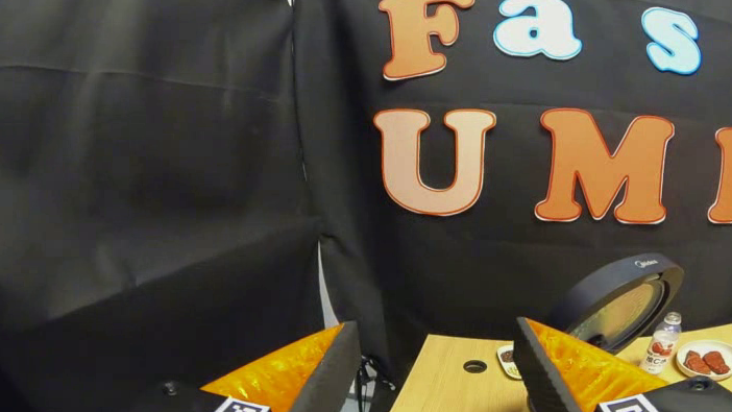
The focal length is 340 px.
Which is further off, the spot at x=284, y=325 or the spot at x=193, y=4? Reply in plain English.
=> That's the spot at x=284, y=325.
Range to the spot at x=563, y=365? Reply in plain English.
=> It's 96 millimetres away.
I'd like the distance from the camera to the spot at x=656, y=142. Reply in plain English.
=> Its depth is about 566 millimetres.
distance camera the spot at x=472, y=341
Reply in plain English.
=> It's 823 millimetres away.
